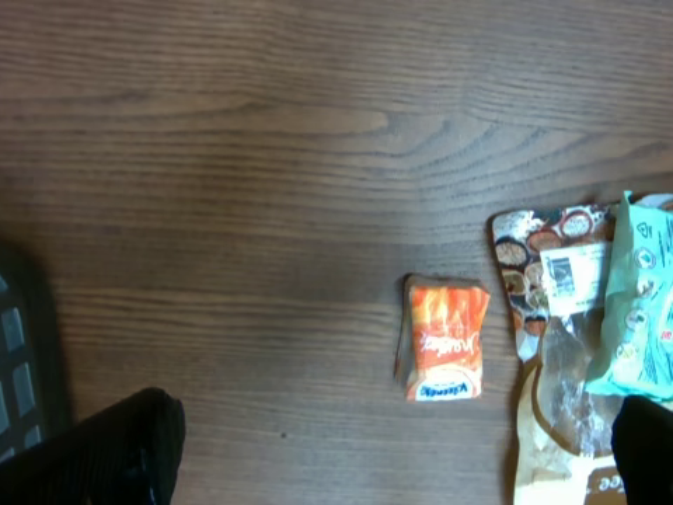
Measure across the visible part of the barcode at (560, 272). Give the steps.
Actual size ≈ 2.3 cm
Edge pixels: (559, 258), (563, 295)
Size in pixels = √((563 − 559)² + (295 − 258)²) = 37 px
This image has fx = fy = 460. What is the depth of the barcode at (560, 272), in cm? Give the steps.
Distance from the camera = focal length × actual size ÷ size in pixels = 460 × 2.3 ÷ 37 = 28.6 cm
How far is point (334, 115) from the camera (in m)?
0.283
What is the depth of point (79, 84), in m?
0.271
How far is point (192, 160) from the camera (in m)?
0.281
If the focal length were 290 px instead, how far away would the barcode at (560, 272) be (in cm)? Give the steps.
Distance from the camera = focal length × actual size ÷ size in pixels = 290 × 2.3 ÷ 37 = 18.0 cm
